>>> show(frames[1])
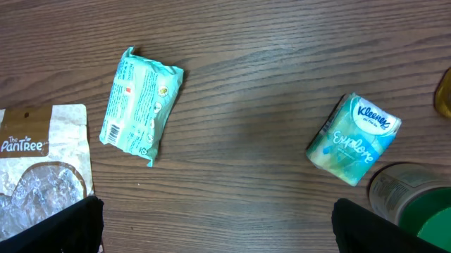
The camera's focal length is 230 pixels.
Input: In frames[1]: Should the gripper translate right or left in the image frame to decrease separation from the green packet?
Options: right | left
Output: left
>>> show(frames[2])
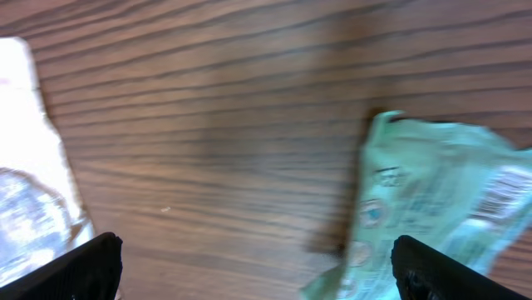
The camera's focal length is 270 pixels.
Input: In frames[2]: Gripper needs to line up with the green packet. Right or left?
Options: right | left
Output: right
